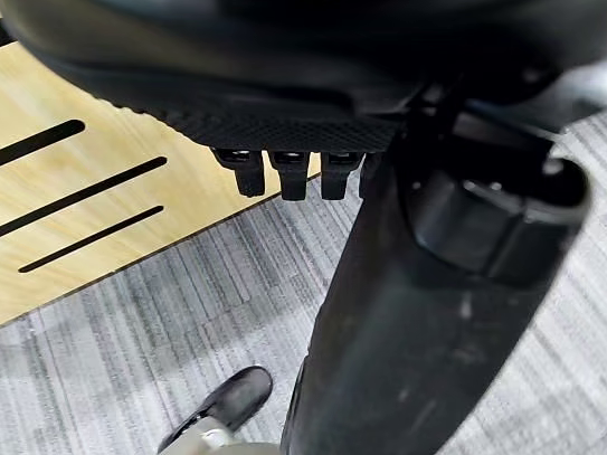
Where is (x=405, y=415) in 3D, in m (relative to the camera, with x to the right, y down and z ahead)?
(0.020, 0.038, 0.066)

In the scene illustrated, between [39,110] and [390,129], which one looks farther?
[39,110]

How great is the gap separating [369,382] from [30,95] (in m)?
0.327

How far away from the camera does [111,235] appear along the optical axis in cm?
48.7

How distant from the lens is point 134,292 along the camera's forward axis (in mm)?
631

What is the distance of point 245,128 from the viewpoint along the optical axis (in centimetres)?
7.4

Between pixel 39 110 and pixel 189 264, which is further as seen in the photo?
pixel 189 264

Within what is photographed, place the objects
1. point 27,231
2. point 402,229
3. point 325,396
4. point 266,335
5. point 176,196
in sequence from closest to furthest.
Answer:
point 402,229, point 325,396, point 27,231, point 176,196, point 266,335

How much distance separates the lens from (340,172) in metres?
0.141

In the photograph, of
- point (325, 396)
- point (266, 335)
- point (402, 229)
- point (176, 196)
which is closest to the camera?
point (402, 229)

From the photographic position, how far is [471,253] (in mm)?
47

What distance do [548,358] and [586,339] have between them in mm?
83

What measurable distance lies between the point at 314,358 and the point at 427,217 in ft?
0.146

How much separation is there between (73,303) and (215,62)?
0.722m

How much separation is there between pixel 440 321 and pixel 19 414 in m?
0.773

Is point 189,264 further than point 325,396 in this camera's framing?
Yes

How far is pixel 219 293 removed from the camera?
0.622 m

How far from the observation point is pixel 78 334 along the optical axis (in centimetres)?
61.1

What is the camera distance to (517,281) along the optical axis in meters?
0.047

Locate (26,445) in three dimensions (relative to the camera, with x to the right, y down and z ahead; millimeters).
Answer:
(-449, 353, 554)

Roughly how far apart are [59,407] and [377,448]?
699 mm

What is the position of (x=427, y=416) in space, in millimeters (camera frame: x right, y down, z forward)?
(24, 37, 65)

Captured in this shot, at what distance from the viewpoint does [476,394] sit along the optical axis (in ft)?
0.199
